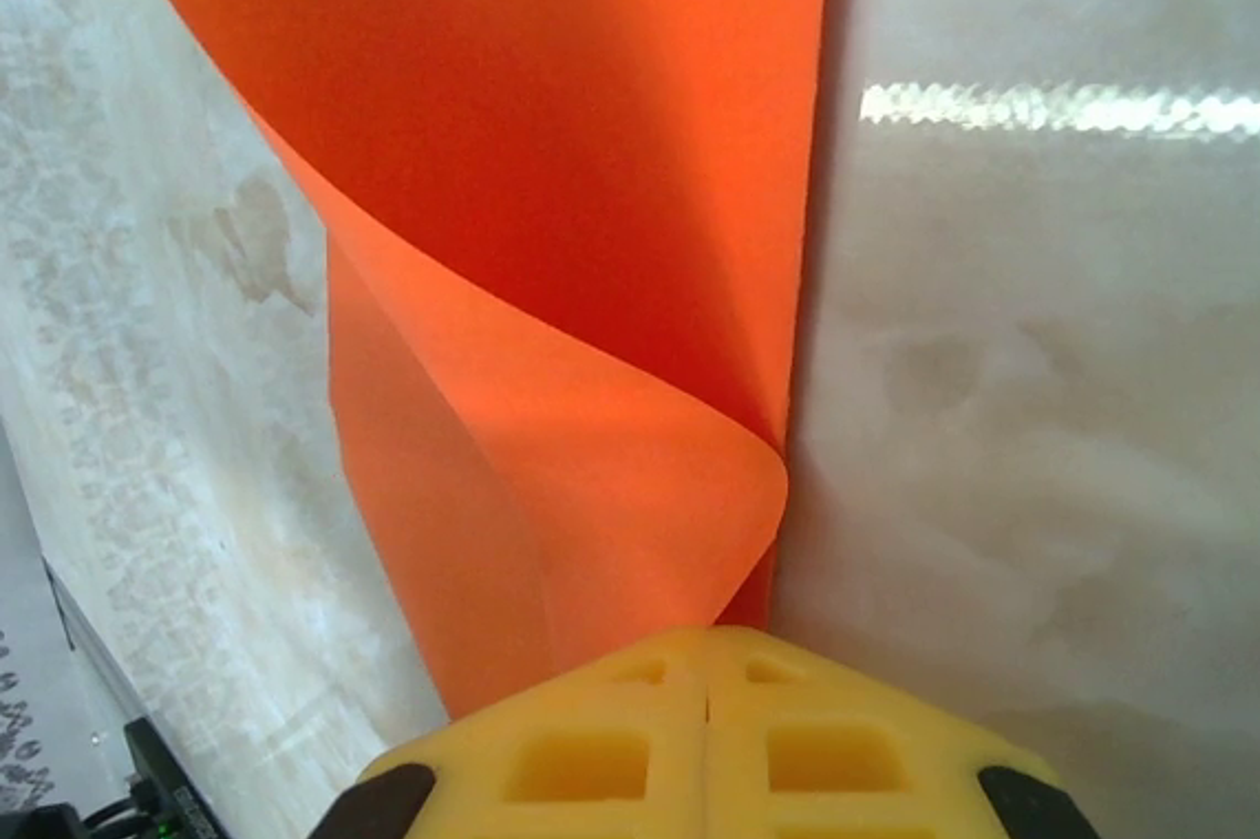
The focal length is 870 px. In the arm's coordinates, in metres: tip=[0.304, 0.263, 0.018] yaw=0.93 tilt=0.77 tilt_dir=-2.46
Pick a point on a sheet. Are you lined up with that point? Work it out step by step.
Sheet: at (552, 135)
Spot straight below the gripper: (771, 630)
Error right in the picture ≈ -0.023 m
Error up in the picture ≈ 0.055 m
Picture right, in the arm's axes = (cos(yaw), sin(yaw)) = (cos(0.93), sin(0.93)) = (0.598, 0.802)
Picture up, in the arm's axes = (-sin(yaw), cos(yaw)) = (-0.802, 0.598)
Move = error right * picture right + error up * picture up = -0.023 * (0.598, 0.802) + 0.055 * (-0.802, 0.598) = (-0.058, 0.014) m
New position = tip + move = (0.304, 0.263) + (-0.058, 0.014) = (0.246, 0.277) m
Length of the move = sqrt((-0.058)^2 + 0.014^2) = 0.060 m
Lined up (within 0.02 m)? 0.060 >= 0.02, so no
